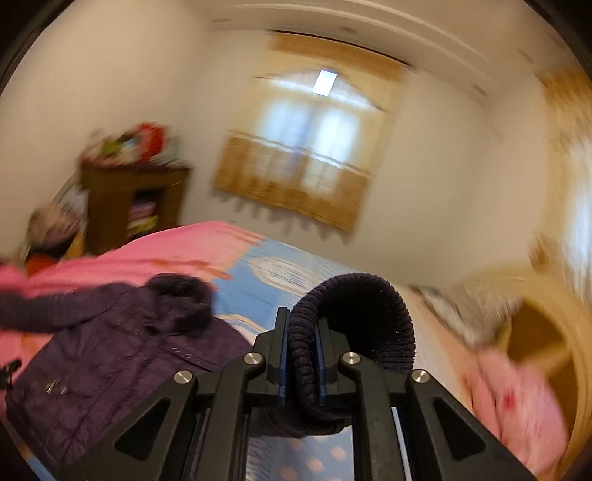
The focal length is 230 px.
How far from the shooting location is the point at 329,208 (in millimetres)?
1950

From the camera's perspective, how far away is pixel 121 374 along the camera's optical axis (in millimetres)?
305

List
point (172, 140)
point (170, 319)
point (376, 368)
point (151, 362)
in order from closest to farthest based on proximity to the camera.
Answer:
point (376, 368) < point (151, 362) < point (170, 319) < point (172, 140)

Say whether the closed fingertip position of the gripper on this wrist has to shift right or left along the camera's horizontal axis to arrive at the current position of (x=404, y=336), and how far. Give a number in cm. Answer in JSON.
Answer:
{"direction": "right", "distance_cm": 6.2}

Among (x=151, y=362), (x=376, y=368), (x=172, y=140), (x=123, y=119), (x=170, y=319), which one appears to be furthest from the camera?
(x=172, y=140)

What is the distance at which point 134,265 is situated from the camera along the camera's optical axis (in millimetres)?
637

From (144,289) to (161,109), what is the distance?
7.515ft

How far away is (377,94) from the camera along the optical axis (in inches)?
63.15

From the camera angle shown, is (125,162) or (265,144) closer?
(125,162)

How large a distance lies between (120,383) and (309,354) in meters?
0.448

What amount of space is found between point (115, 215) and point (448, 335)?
7.727 feet

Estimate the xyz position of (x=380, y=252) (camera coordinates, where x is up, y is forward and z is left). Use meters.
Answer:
(0.022, 2.015, -0.773)

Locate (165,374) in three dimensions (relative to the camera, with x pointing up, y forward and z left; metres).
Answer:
(-0.246, 0.365, 0.269)

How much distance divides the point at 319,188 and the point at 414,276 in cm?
124.8

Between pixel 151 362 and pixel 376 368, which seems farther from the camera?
pixel 151 362

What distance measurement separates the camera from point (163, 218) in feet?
6.751

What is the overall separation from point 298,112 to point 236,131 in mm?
578

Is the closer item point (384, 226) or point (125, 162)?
point (125, 162)

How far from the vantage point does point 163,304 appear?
1.665ft

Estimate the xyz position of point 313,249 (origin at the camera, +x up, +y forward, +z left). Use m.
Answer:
(0.049, 2.099, -0.156)

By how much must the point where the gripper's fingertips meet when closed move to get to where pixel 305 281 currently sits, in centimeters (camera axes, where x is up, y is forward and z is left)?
(-8.3, 87.1, -3.5)

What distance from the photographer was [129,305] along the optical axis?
0.454 metres

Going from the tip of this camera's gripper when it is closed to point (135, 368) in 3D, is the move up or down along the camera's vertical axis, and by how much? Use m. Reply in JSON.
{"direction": "down", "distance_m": 0.197}

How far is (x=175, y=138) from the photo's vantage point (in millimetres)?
1863

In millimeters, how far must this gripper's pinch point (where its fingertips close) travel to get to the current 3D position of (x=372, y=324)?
45

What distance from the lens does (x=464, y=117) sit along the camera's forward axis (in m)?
1.532

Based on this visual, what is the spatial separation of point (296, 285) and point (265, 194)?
124.6cm
